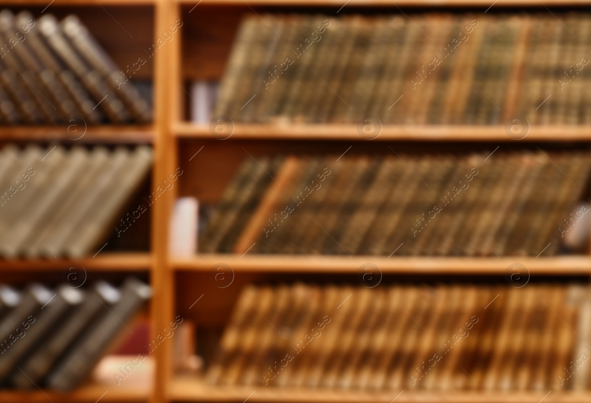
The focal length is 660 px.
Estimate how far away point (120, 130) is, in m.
1.268
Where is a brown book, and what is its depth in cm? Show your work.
Pixel: (83, 71)
Opposite edges: (41, 17), (125, 121)
Size in the image = √((125 - 41)² + (121 - 17)²) = 134 px
True size ≈ 24.7 cm
Distance = focal length × true size / size in the image = 660 × 24.7 / 134 = 121.7 cm
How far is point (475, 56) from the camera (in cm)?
125.5
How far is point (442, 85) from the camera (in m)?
1.255
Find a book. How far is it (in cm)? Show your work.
Pixel: (98, 336)
Opposite edges: (54, 388), (144, 283)
Size in the image = √((144 - 54)² + (388 - 283)²) = 138 px
True size ≈ 25.7 cm
Distance = focal length × true size / size in the image = 660 × 25.7 / 138 = 122.9 cm
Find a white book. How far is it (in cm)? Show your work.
Pixel: (184, 227)
Opposite edges: (181, 255), (187, 197)
Size in the image = √((187 - 181)² + (255 - 197)²) = 58 px
True size ≈ 11.7 cm
Distance = focal length × true size / size in the image = 660 × 11.7 / 58 = 133.1 cm
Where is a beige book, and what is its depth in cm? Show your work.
Pixel: (59, 71)
Opposite edges: (17, 14), (97, 122)
Size in the image = √((97 - 17)² + (122 - 14)²) = 134 px
True size ≈ 24.9 cm
Distance = focal length × true size / size in the image = 660 × 24.9 / 134 = 122.6 cm
